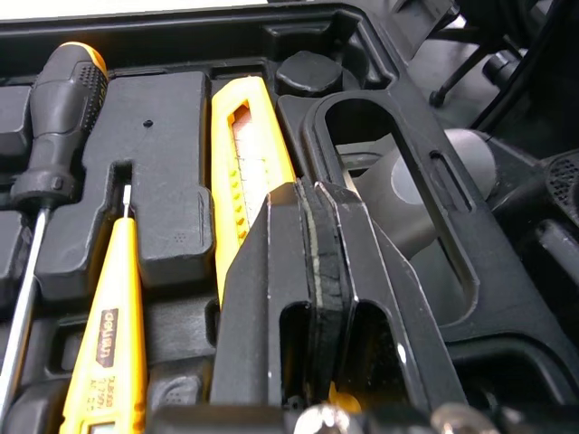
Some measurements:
How far into the scene is the utility knife, counting from the camera, in cm? 11.3
Pixel 201,264 — depth, in cm? 9.8
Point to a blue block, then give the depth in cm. no blue block in this image
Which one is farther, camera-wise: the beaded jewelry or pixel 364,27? not in frame
Please determine how far apart pixel 184,374 and pixel 201,348 are. (Unit: cm) 1.0
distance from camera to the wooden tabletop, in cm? not in frame
